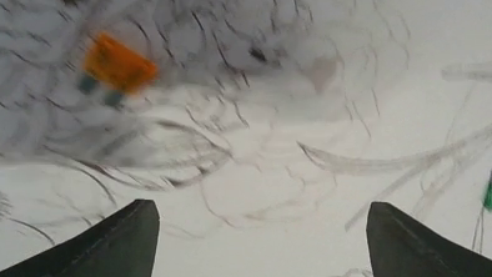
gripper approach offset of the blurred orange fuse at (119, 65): 3 centimetres
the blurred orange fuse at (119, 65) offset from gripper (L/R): left 4 centimetres
